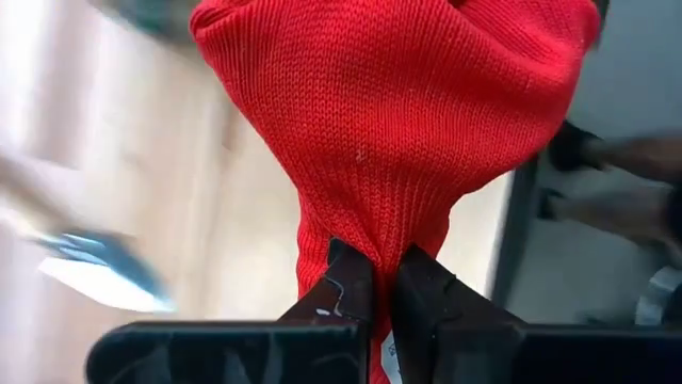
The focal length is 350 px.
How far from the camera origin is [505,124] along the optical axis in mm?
83

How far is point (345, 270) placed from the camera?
0.257ft

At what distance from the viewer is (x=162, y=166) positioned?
23.0 centimetres

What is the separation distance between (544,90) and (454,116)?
2.3 cm

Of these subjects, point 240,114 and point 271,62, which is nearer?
point 271,62

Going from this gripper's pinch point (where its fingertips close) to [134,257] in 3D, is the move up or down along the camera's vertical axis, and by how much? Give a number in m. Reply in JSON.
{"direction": "down", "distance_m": 0.023}

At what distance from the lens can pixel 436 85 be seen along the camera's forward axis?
7.6 cm

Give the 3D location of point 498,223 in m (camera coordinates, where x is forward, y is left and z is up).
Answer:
(0.284, -0.128, -0.024)

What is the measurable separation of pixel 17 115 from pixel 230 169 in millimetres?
130

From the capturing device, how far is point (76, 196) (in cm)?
22.1

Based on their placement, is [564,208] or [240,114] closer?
[240,114]

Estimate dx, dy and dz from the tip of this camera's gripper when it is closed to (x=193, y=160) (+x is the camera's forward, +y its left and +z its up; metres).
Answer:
(0.124, 0.112, 0.042)

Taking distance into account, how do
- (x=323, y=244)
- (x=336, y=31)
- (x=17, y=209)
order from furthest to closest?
(x=17, y=209) → (x=323, y=244) → (x=336, y=31)

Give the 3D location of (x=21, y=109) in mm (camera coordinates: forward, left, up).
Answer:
(211, 199, 53)

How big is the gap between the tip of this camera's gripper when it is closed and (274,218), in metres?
0.151

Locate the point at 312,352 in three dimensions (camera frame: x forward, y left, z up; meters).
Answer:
(0.035, 0.003, -0.016)

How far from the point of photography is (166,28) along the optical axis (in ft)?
0.732

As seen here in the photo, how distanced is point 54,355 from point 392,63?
0.943 feet

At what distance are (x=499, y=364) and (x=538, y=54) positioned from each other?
0.247 ft

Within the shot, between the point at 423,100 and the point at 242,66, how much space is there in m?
0.042

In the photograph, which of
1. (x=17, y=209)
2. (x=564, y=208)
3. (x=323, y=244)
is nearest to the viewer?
(x=323, y=244)

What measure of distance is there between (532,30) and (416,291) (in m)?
0.069

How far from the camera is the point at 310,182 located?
0.280 ft

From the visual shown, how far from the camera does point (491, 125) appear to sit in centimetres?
8.2

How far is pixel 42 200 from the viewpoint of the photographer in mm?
218

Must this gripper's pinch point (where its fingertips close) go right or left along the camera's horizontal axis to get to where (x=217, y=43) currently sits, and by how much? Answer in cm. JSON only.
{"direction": "left", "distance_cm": 3.8}
